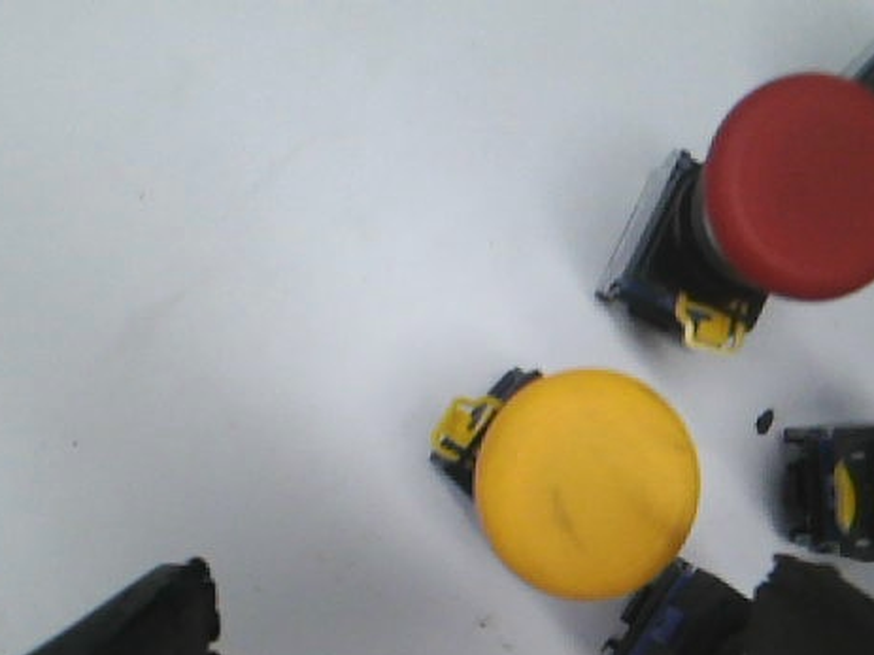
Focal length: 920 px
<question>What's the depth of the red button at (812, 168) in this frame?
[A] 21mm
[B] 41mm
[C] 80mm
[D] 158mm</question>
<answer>[D] 158mm</answer>
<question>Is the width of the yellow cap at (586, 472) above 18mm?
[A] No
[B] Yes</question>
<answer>[B] Yes</answer>
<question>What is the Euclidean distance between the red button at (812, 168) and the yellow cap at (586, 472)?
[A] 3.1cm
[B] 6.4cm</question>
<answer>[B] 6.4cm</answer>
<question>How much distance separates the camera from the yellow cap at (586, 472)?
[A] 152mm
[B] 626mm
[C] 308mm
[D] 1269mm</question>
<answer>[A] 152mm</answer>
